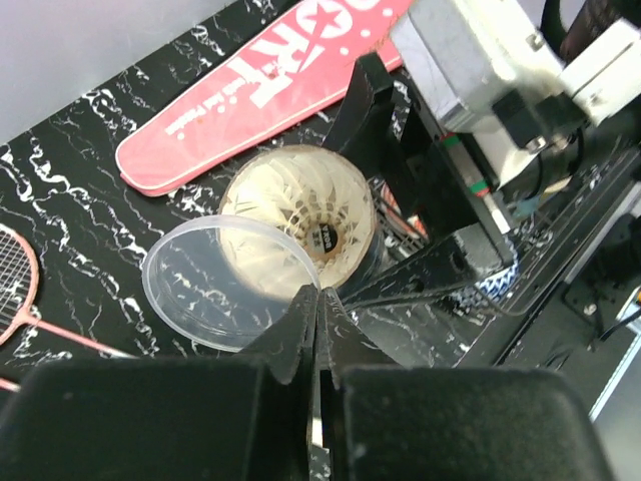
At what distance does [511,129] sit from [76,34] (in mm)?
666

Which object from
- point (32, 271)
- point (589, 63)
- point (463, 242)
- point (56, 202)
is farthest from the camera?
point (56, 202)

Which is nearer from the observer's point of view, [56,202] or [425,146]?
[425,146]

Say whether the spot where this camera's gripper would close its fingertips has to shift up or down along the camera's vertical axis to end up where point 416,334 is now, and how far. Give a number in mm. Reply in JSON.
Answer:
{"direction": "down", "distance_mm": 102}

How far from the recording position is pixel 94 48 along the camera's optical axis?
0.59 meters

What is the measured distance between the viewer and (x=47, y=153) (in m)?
0.59

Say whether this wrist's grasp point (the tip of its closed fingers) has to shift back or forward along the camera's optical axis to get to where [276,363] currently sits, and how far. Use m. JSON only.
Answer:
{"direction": "back", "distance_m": 0.072}

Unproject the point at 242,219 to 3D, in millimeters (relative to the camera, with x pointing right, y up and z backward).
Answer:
(-28, 8, -137)

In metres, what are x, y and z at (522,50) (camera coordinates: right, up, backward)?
(0.056, 0.054, -0.108)

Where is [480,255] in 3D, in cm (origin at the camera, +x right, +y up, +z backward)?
(6.2, -0.4, -15.2)

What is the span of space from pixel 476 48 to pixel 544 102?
0.079 feet

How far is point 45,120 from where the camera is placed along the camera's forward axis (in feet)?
2.00

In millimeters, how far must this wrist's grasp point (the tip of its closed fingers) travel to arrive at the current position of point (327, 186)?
46

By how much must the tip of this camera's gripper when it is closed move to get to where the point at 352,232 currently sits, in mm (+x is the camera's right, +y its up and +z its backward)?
(14, 24, -11)

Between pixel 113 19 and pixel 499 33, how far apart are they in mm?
663

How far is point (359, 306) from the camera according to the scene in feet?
0.73

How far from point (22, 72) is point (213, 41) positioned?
0.30 metres

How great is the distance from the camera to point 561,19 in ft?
0.58

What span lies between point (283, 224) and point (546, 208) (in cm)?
57.4

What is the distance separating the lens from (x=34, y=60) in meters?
0.54

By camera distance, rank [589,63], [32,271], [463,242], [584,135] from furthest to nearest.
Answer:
[32,271] > [584,135] > [463,242] > [589,63]

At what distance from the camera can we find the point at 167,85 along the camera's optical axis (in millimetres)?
649

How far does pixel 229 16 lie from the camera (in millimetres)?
713

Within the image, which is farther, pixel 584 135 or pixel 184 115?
pixel 184 115

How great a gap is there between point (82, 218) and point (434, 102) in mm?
576

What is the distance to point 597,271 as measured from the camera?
0.56 metres

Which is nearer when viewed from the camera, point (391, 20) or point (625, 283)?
point (625, 283)
